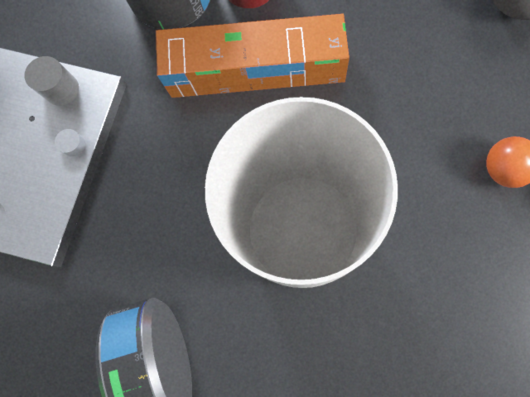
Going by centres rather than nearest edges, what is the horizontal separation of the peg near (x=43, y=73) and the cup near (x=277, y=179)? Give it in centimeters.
23.1
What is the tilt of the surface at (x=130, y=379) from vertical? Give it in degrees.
84
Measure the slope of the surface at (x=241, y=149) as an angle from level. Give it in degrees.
90
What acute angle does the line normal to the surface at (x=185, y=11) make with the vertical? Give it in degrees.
90
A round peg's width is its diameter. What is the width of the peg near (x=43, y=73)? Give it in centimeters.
2.9
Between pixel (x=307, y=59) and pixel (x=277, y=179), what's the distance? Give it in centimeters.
9.6
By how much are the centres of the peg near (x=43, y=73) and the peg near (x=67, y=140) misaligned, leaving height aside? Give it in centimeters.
5.1
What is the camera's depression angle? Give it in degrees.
77
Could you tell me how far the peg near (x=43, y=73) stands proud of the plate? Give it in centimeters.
2.8
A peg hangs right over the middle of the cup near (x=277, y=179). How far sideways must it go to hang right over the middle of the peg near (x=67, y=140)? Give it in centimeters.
19.7
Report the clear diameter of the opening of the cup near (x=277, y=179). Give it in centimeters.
9.1
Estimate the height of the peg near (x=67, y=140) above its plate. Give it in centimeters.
1.0
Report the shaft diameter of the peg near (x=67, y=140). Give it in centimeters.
1.9
